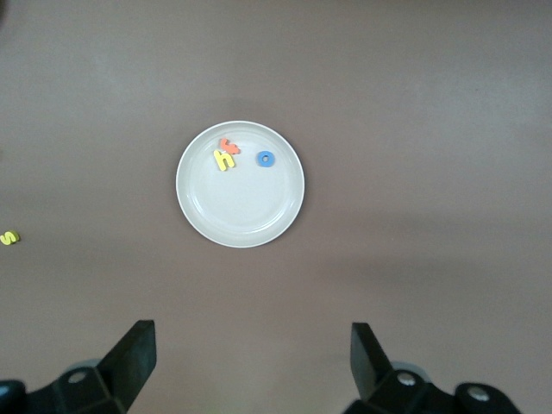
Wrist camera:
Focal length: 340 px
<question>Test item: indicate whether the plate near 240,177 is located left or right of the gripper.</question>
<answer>left</answer>
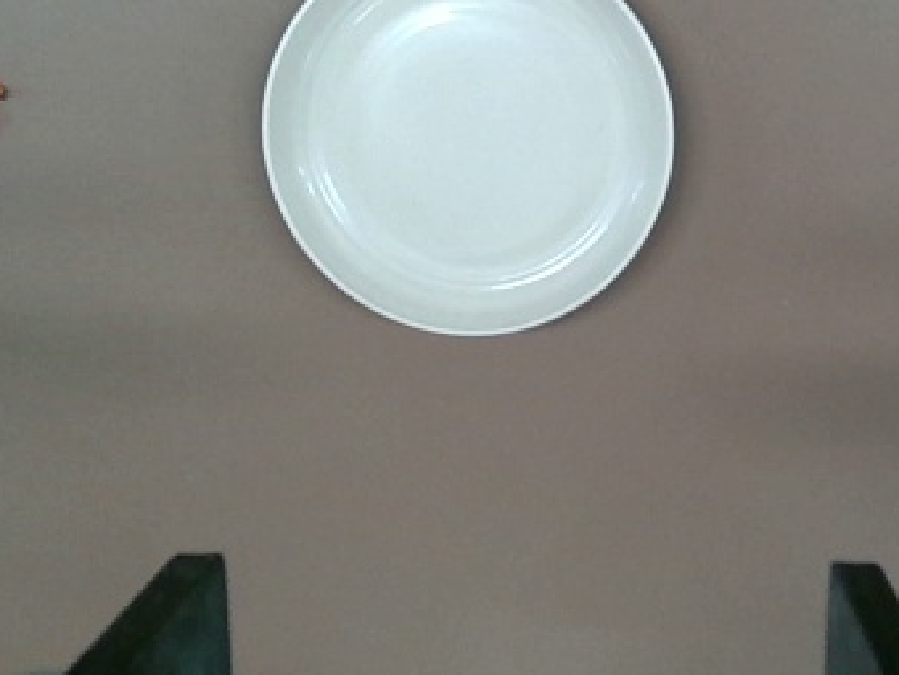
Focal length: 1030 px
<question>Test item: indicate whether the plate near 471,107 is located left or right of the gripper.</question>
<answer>left</answer>
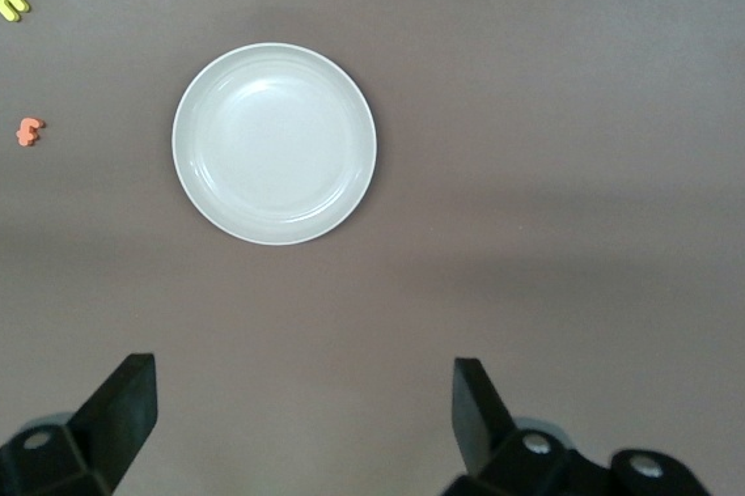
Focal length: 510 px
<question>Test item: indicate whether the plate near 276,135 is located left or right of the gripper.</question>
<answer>left</answer>
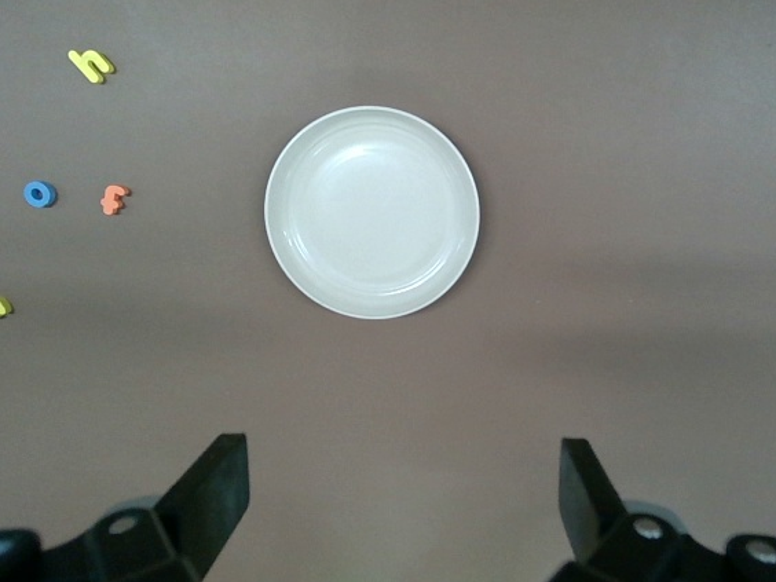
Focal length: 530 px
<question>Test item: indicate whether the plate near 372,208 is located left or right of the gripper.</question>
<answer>left</answer>
